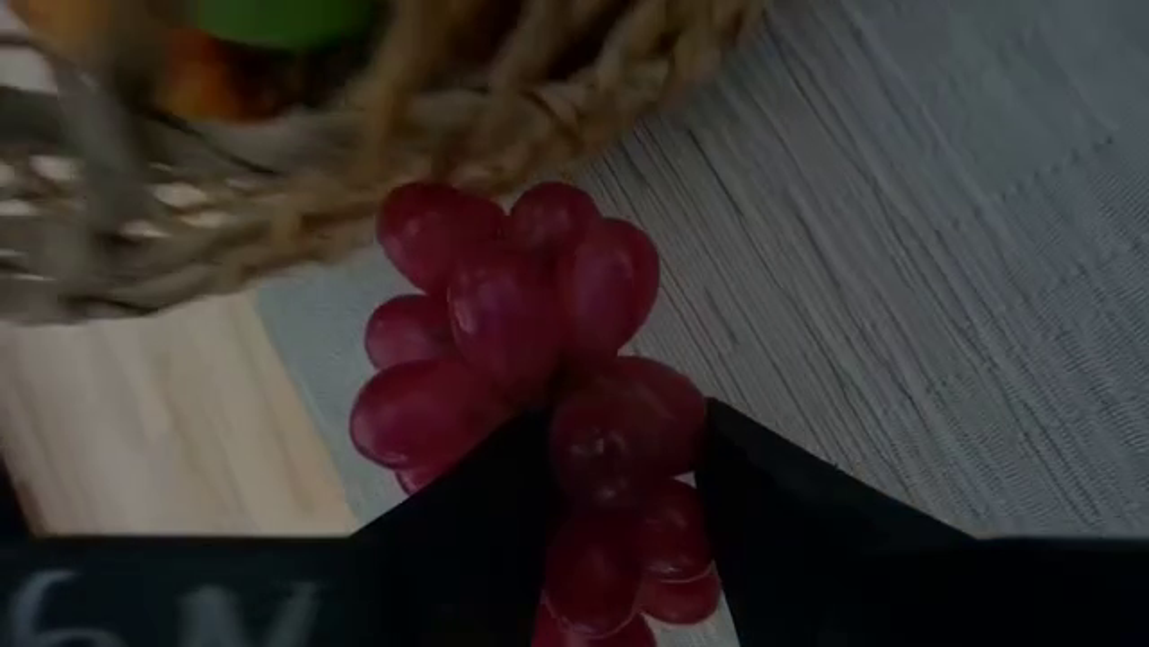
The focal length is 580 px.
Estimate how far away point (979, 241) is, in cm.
14.5
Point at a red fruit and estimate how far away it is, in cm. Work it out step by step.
Location: (437, 223)
Endpoints: (393, 264), (465, 194)
Apparent size = sqrt((465 - 393)^2 + (264 - 194)^2) = 100 px
Real size: about 1.8 cm
Distance = focal length * real size / apparent size = 580 * 1.8 / 100 = 10.4 cm
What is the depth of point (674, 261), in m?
0.175
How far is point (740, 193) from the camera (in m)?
0.166
